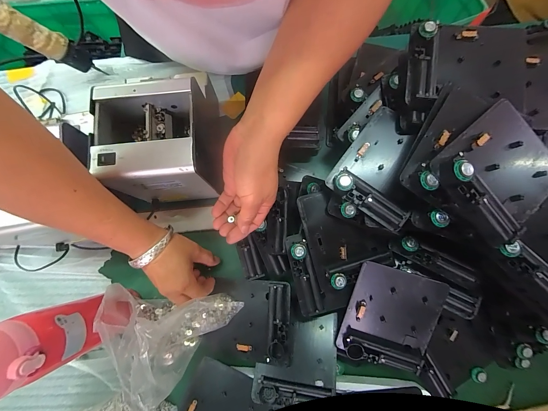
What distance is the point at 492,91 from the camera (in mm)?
293

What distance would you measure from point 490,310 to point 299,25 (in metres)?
0.441

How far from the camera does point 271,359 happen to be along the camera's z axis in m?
0.335

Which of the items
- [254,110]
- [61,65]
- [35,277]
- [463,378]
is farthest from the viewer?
[61,65]

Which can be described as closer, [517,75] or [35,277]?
[517,75]

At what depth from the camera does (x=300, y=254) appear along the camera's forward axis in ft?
1.085

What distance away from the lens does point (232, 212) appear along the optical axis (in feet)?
1.117

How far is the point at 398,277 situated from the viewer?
32.2cm

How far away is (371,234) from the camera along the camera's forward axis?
35.0 centimetres

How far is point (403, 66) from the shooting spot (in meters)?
0.323

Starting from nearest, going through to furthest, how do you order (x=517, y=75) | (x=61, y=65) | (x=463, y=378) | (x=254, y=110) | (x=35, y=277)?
(x=254, y=110), (x=517, y=75), (x=463, y=378), (x=35, y=277), (x=61, y=65)

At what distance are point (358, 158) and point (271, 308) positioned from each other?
0.791ft

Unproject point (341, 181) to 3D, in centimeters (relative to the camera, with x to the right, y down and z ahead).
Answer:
(8.4, -2.9, 30.7)

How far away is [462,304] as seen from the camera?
31.4 centimetres

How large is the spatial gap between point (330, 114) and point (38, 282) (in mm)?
570

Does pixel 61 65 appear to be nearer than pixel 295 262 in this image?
No

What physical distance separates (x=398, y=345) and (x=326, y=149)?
313 millimetres

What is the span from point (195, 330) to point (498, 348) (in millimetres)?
440

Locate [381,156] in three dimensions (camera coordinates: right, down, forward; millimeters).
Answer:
(140, -63, 323)

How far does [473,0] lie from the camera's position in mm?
958

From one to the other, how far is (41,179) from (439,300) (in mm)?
444

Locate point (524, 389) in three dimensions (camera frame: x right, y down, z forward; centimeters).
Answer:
(36.5, 26.7, 36.2)

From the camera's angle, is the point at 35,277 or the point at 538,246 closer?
the point at 538,246
